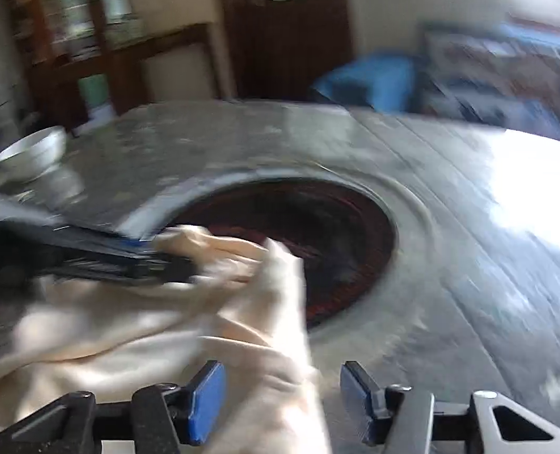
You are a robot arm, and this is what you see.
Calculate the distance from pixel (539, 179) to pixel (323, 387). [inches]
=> Best guess: 12.6 inches.
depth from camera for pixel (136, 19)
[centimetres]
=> Somewhere near 227.9 centimetres.
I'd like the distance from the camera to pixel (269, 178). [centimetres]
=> Approximately 42.8 centimetres.
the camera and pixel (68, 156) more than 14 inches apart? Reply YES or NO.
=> YES
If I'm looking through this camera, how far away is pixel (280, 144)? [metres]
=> Looks like 0.498 metres.
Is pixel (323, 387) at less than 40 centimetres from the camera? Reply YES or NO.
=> YES
